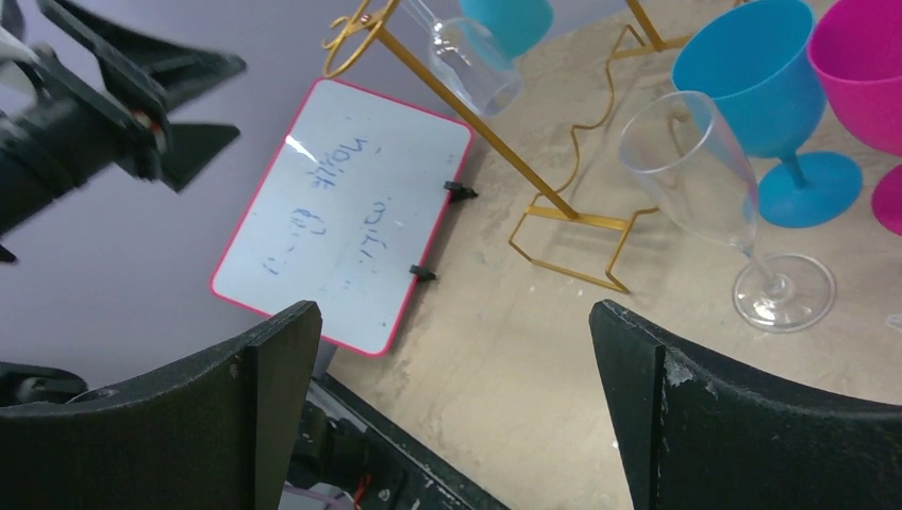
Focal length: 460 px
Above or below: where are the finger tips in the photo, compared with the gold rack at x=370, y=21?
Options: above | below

below

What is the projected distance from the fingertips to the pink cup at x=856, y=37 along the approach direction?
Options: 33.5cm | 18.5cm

18.5cm

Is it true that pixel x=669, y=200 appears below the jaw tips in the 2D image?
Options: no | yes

no

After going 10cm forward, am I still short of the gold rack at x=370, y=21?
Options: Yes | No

Yes

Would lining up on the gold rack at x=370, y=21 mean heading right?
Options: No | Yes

No

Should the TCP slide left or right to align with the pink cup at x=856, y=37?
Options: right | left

right

